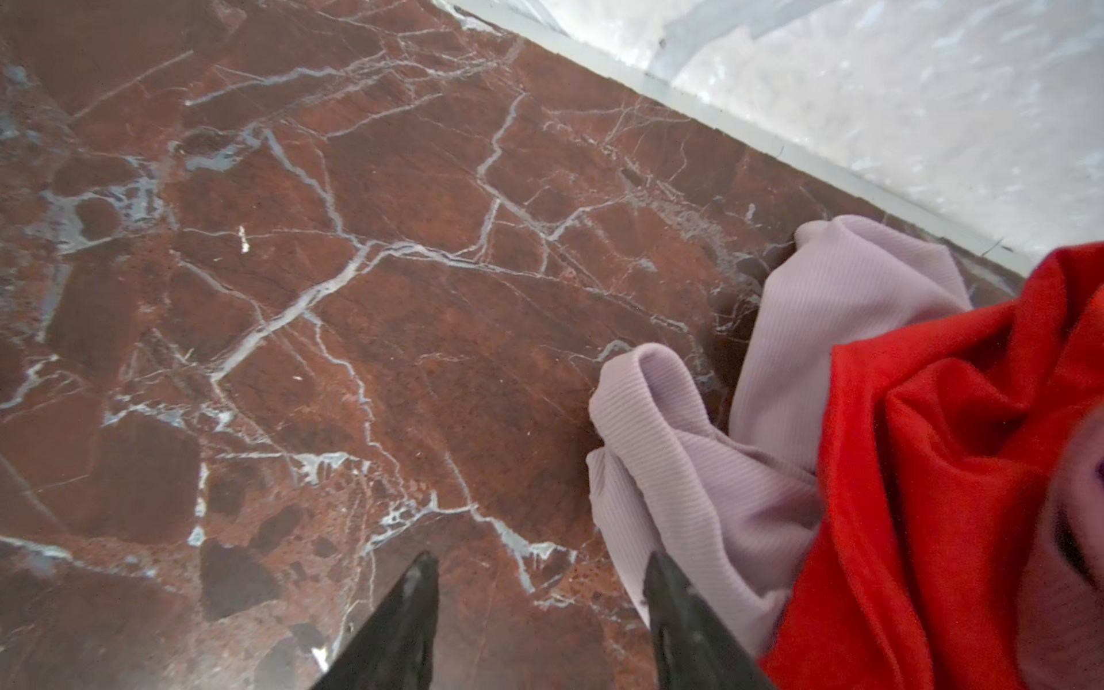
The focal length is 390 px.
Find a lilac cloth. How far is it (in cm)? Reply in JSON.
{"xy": [705, 478], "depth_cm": 13.9}
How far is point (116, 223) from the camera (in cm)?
16.6
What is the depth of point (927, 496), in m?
0.108
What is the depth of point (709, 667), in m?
0.062
